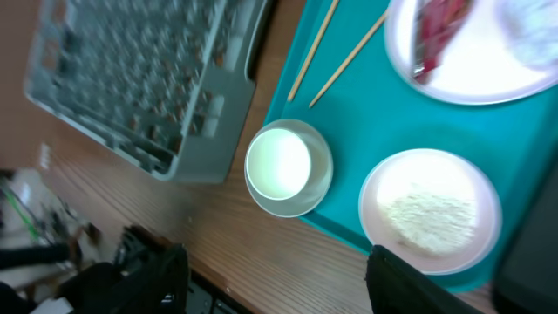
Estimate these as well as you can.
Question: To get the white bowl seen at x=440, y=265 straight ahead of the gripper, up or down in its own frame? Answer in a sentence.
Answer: In the end effector's frame, pointing straight at the white bowl seen at x=440, y=265 requires the gripper to move down.

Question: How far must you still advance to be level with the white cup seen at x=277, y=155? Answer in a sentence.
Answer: Ignoring sideways offset, the white cup seen at x=277, y=155 is ahead of the fingertips along the approach axis by 21.1 cm.

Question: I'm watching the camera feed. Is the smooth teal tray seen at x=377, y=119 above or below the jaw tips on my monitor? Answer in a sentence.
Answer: In the image, the smooth teal tray seen at x=377, y=119 is above the jaw tips.

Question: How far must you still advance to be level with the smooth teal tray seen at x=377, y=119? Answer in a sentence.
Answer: Ignoring sideways offset, the smooth teal tray seen at x=377, y=119 is ahead of the fingertips along the approach axis by 26.0 cm.

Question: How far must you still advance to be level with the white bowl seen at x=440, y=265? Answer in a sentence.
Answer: Ignoring sideways offset, the white bowl seen at x=440, y=265 is ahead of the fingertips along the approach axis by 13.2 cm.

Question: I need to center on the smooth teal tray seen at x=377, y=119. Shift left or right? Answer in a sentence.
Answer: Measured against the claw, the smooth teal tray seen at x=377, y=119 lies right.

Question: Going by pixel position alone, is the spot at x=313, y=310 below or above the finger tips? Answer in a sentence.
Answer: In the 2D image, the spot at x=313, y=310 is below the finger tips.

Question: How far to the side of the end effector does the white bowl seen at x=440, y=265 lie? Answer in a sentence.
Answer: The arm's lateral step to align the jaws with the white bowl seen at x=440, y=265 is 15.8 cm right.

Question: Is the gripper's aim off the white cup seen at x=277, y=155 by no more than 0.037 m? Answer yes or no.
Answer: no

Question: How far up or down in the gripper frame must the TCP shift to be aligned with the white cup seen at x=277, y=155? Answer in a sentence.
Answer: The TCP, moving up or down in the gripper frame to center on the white cup seen at x=277, y=155, needs to go 5.8 cm down.

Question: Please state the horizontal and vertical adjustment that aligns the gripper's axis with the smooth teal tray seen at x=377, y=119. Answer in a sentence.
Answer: The alignment correction needed for the smooth teal tray seen at x=377, y=119 in gripper coordinates is 12.0 cm right and 3.1 cm down.

